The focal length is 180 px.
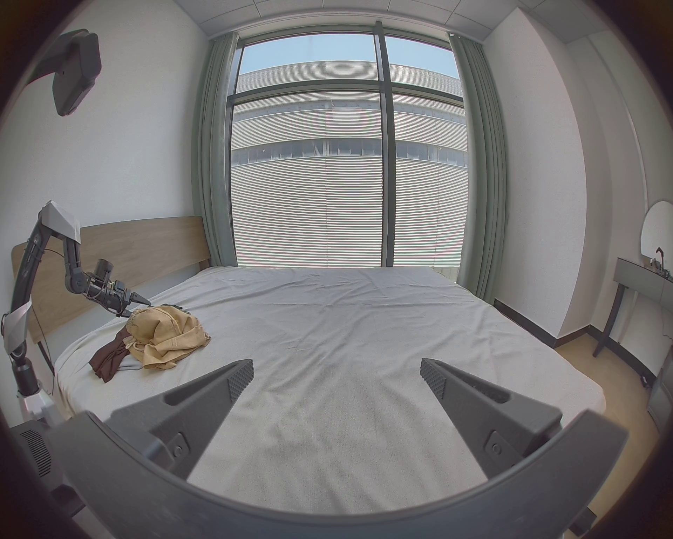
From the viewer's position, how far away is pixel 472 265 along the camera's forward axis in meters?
1.362

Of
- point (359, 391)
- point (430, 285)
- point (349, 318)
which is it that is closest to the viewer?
point (359, 391)

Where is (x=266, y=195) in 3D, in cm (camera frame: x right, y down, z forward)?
(-61.2, -65.4, 146.7)

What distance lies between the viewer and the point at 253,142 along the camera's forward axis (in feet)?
4.433

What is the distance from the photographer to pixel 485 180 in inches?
46.03

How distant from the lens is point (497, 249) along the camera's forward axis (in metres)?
1.273

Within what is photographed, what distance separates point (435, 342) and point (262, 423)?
1.776ft

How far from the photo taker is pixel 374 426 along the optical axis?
11.25 inches

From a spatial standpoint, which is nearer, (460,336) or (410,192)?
(460,336)

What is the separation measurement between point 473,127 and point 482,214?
0.779 metres

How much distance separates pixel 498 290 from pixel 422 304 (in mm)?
1210

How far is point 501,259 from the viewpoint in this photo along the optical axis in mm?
1296

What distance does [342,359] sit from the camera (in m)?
0.485

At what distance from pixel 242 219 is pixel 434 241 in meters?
1.738

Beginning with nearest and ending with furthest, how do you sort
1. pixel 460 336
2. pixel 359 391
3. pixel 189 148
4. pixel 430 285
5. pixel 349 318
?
pixel 359 391, pixel 460 336, pixel 349 318, pixel 430 285, pixel 189 148

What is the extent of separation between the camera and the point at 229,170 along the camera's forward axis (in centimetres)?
138.7

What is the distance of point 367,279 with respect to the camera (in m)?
1.164

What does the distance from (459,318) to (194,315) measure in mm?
1166

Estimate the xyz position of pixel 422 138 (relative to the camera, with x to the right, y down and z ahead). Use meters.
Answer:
(0.740, -1.126, 1.261)

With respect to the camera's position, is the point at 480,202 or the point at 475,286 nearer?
the point at 480,202

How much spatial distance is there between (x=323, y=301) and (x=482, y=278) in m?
1.481

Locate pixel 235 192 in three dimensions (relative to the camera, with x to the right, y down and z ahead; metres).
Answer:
(-0.928, -0.709, 1.456)

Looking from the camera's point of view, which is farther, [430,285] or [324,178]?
[324,178]
